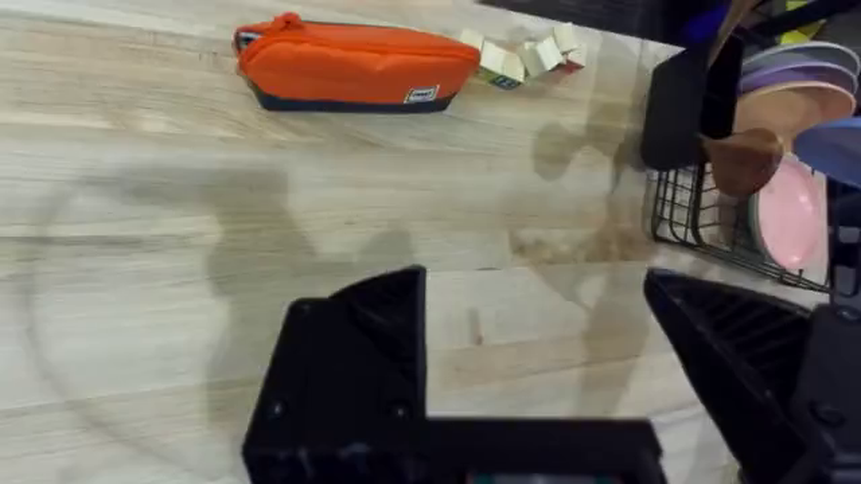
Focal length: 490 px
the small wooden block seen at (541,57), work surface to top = 6 centimeters.
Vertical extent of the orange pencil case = 10 centimeters.
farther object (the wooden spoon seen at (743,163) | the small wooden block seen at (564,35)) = The small wooden block.
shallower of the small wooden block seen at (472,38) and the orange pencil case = The orange pencil case.
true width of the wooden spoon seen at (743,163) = 7 centimeters.
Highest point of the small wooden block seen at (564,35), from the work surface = 6 centimeters.
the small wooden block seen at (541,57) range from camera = 55 centimeters.
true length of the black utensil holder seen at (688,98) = 15 centimeters.
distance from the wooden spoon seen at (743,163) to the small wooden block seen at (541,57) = 24 centimeters.
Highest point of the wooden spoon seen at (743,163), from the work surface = 23 centimeters.
